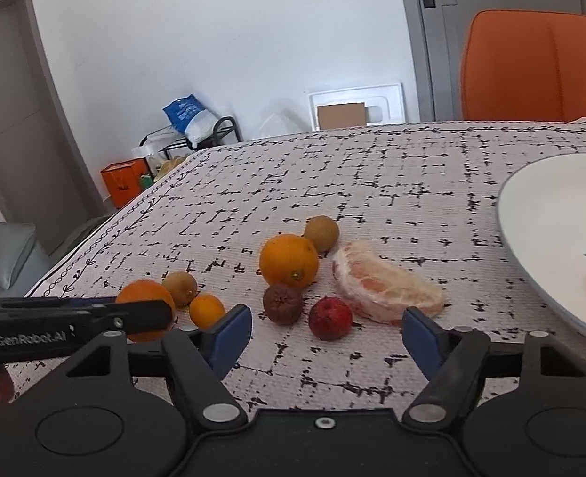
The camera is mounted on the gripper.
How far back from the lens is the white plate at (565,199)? 207 millimeters
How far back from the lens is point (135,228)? 393 millimeters
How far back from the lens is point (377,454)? 47 millimeters
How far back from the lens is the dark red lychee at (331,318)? 192 millimeters
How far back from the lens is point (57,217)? 2299 millimeters
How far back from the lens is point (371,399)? 159 millimeters
